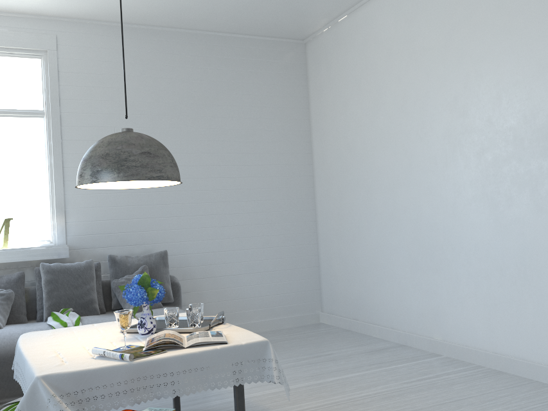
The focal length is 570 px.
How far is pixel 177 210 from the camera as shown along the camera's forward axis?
666 centimetres

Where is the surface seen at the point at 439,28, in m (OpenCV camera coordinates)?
(1.50, -1.61, 5.14)

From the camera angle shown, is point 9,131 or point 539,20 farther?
point 9,131

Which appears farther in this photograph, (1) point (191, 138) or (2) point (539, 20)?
(1) point (191, 138)

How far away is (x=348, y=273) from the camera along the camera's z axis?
22.1 ft

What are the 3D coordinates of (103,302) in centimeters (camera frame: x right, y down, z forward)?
(-172, 98, 577)

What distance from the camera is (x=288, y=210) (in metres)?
7.26

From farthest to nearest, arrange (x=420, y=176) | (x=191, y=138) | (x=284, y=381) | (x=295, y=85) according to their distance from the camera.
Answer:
(x=295, y=85) > (x=191, y=138) > (x=420, y=176) > (x=284, y=381)

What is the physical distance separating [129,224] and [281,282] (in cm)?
202

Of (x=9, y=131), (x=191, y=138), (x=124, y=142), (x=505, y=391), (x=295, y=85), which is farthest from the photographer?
(x=295, y=85)

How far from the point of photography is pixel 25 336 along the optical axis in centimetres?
356

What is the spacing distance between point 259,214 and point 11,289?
290 centimetres

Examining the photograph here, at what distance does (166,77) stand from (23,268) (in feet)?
8.64

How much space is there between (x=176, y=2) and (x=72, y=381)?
4497 mm

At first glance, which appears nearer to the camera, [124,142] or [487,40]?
[124,142]

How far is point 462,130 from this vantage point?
493 centimetres

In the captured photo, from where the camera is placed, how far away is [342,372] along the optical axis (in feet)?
16.1

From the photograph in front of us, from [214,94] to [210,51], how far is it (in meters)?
0.53

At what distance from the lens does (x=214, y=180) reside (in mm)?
6867

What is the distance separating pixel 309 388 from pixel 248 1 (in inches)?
156

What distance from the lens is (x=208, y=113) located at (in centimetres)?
688

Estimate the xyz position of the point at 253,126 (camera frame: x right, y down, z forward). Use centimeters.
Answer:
(-26, -98, 712)

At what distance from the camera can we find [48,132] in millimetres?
6144
